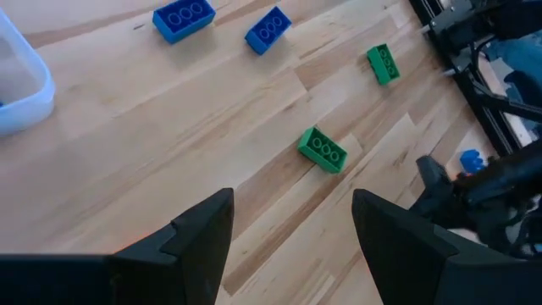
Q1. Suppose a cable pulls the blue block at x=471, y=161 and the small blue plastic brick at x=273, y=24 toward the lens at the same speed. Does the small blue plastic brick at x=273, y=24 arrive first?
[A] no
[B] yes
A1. B

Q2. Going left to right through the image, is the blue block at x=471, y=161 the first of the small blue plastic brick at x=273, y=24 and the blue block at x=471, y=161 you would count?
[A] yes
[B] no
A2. B

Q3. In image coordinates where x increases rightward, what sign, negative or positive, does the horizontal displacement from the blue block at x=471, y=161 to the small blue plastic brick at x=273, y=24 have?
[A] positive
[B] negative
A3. B

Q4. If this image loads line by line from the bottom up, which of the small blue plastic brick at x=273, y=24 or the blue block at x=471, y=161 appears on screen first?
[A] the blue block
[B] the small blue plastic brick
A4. A

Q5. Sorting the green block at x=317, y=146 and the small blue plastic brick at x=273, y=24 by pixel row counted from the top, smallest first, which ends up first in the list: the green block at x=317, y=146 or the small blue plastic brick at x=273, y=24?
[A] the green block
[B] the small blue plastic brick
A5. B

